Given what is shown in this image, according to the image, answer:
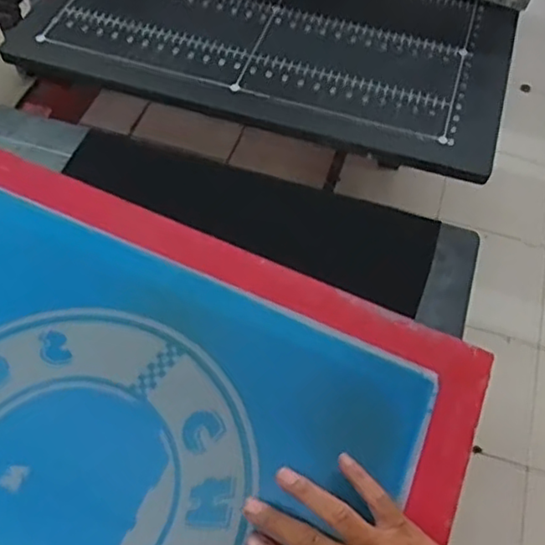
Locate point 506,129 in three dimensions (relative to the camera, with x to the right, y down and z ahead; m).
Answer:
(0.712, -0.436, 1.869)

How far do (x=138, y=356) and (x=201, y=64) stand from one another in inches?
16.63

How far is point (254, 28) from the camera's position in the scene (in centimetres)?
81.8

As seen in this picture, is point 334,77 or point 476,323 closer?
point 334,77

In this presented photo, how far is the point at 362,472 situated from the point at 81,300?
0.27 meters

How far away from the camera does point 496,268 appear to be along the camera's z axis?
1.63 m

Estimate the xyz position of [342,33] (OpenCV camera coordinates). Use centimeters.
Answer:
(9.2, -31.3, 81.3)

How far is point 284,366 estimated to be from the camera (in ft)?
1.67

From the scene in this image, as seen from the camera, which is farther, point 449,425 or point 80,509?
point 449,425

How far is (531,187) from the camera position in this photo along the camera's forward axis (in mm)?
1810

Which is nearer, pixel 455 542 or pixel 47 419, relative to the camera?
pixel 47 419

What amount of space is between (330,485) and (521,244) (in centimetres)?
139.4

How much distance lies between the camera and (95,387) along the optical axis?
0.49 m

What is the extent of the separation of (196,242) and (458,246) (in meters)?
0.26

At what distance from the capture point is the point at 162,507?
1.491ft

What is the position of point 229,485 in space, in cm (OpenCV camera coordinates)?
(-3.1, 15.7, 46.6)

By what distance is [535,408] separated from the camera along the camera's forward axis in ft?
4.83

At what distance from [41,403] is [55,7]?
0.57 metres

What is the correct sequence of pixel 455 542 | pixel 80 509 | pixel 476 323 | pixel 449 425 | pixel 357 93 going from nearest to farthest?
1. pixel 80 509
2. pixel 449 425
3. pixel 357 93
4. pixel 455 542
5. pixel 476 323

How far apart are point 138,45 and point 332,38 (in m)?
0.25

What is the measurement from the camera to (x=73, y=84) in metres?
0.86

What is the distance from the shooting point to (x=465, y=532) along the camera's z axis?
1.35m

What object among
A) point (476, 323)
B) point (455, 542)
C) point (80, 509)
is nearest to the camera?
point (80, 509)
